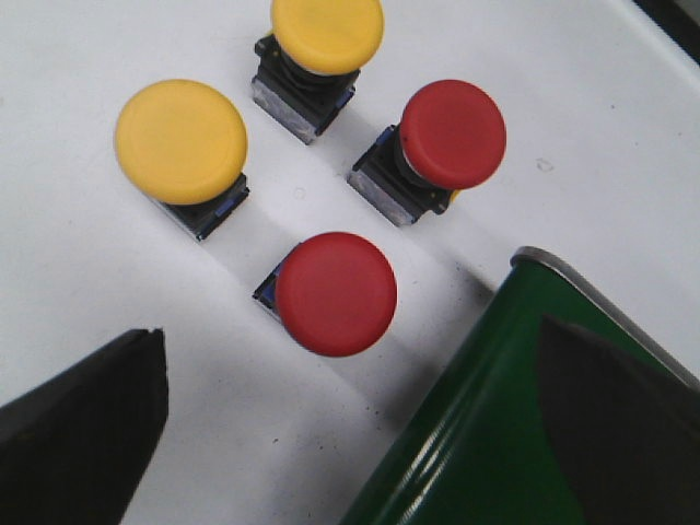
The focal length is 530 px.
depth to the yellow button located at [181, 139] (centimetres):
16
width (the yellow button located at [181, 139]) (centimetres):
4
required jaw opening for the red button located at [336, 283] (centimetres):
4
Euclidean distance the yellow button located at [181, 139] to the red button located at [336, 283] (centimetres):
6
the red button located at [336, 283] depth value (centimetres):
16
